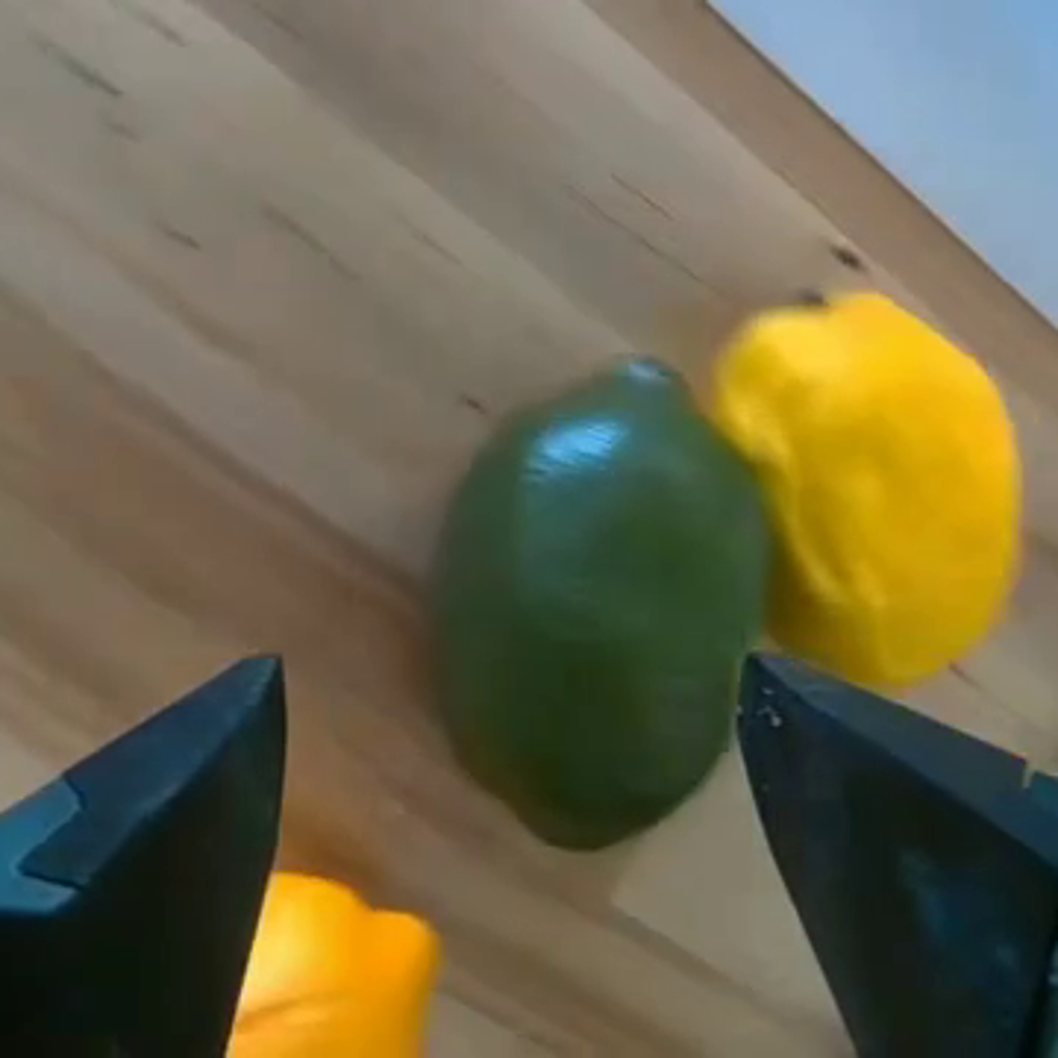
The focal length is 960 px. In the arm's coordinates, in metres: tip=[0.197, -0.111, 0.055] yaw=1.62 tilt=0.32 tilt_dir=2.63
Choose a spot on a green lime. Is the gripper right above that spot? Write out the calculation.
Green lime: at (595, 648)
Where the gripper would land: (473, 636)
Offset right in the image ≈ 0.016 m
Offset up in the image ≈ -0.001 m
Image right, in the arm's axes = (cos(yaw), sin(yaw)) = (cos(1.62), sin(1.62)) = (-0.049, 0.999)
Image up, in the arm's axes = (-sin(yaw), cos(yaw)) = (-0.999, -0.049)
Move = offset right * image right + offset up * image up = 0.016 * (-0.049, 0.999) + (-0.001) * (-0.999, -0.049) = (0.000, 0.016) m
Target = tip + move = (0.197, -0.111) + (0.000, 0.016) = (0.197, -0.095) m
Length of the move = sqrt(0.000^2 + 0.016^2) = 0.016 m
Lined up (within 0.02 m)? 0.016 < 0.02, so yes
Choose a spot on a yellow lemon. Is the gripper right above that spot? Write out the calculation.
Yellow lemon: at (889, 483)
Where the gripper would land: (473, 636)
Offset right in the image ≈ 0.061 m
Offset up in the image ≈ 0.023 m
Image right, in the arm's axes = (cos(yaw), sin(yaw)) = (cos(1.62), sin(1.62)) = (-0.049, 0.999)
Image up, in the arm's axes = (-sin(yaw), cos(yaw)) = (-0.999, -0.049)
Move = offset right * image right + offset up * image up = 0.061 * (-0.049, 0.999) + 0.023 * (-0.999, -0.049) = (-0.026, 0.060) m
Target = tip + move = (0.197, -0.111) + (-0.026, 0.060) = (0.171, -0.051) m
Length of the move = sqrt((-0.026)^2 + 0.060^2) = 0.065 m
Lined up (within 0.02 m)? 0.065 >= 0.02, so no
